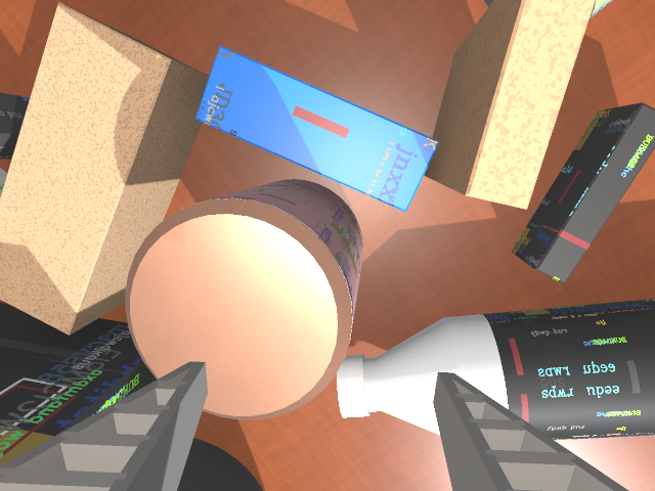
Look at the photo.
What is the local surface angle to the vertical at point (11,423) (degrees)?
0°
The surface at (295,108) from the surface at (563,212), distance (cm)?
12.6 centimetres
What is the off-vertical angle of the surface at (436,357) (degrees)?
35°
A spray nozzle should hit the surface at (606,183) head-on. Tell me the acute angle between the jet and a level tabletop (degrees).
90°
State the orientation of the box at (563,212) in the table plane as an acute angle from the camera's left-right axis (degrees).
64°
